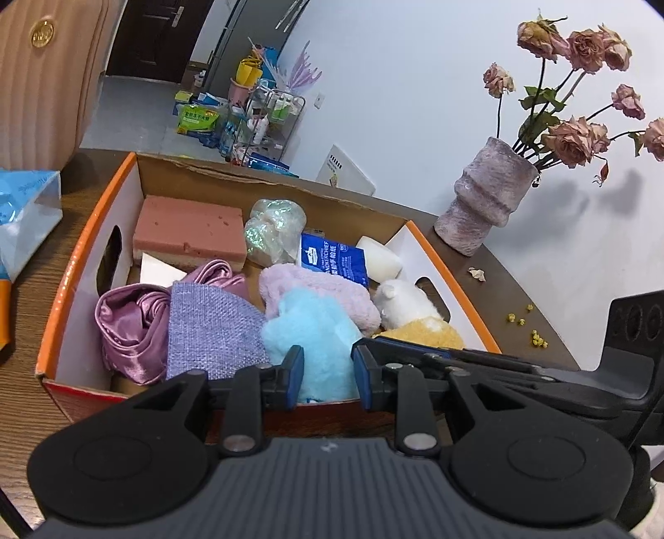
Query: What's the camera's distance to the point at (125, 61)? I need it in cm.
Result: Estimated at 261.8 cm.
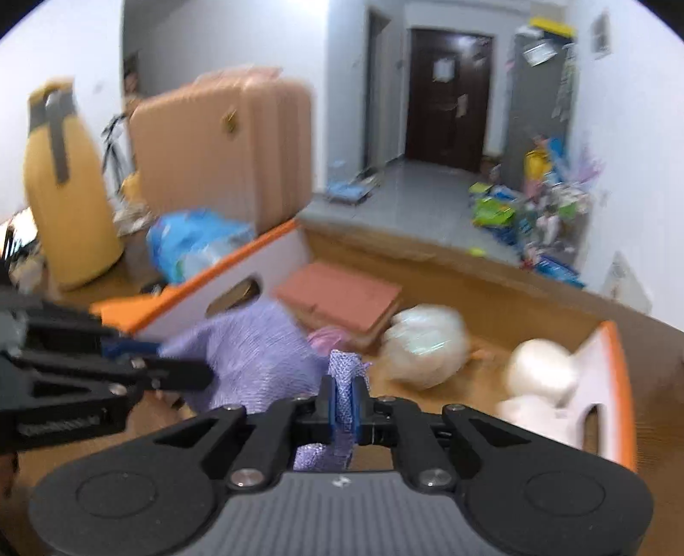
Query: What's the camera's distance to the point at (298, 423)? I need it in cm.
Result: Estimated at 8.5 cm.
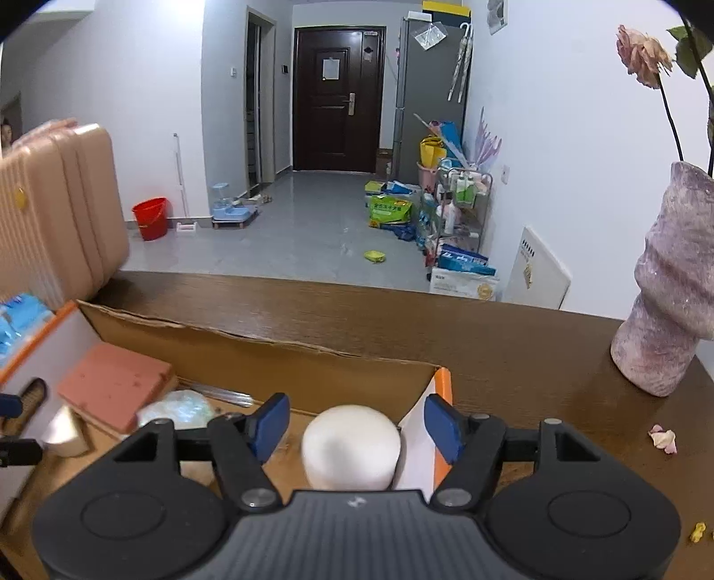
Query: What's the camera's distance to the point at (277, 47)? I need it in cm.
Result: Estimated at 282.5 cm.
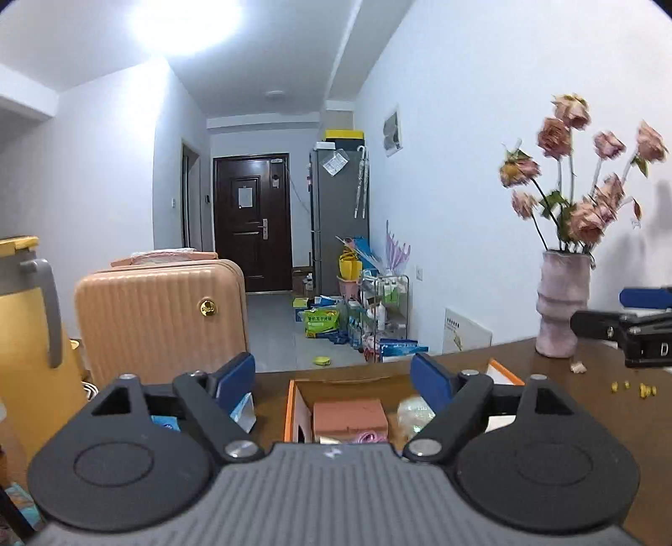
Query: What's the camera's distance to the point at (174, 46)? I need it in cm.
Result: Estimated at 191.5 cm.
